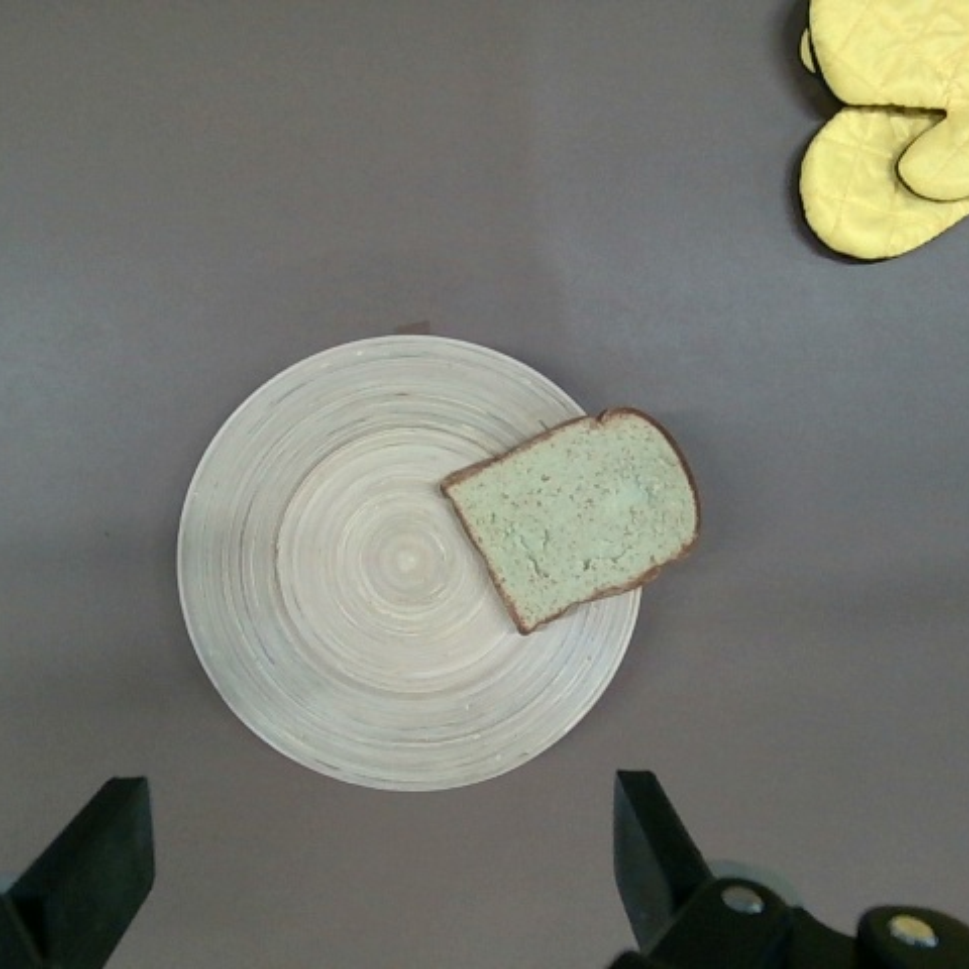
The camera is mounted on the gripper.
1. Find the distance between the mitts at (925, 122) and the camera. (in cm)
It's roughly 49.2cm from the lens.
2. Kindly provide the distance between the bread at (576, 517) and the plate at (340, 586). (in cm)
Just about 16.7cm.
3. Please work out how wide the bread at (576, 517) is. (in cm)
I'd say 14.0cm.
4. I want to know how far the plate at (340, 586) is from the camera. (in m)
I'd say 0.534m.
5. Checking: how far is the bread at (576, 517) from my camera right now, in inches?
19.2in.
